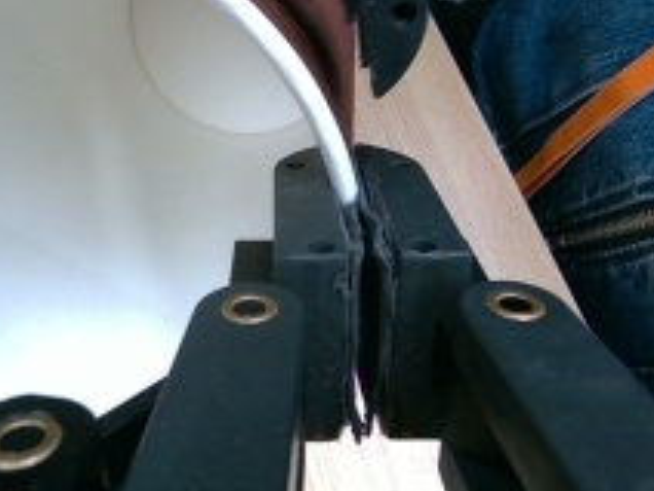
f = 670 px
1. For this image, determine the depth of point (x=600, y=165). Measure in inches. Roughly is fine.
10 in.
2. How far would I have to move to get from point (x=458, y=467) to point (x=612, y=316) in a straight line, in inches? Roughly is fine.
Roughly 7 in in a straight line.
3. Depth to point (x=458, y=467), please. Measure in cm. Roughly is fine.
Roughly 8 cm from the viewpoint.
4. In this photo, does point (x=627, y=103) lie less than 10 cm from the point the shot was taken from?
no
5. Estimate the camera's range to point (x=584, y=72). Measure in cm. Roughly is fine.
That's 25 cm.
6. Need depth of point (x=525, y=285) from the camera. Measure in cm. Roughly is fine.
Roughly 8 cm from the viewpoint.
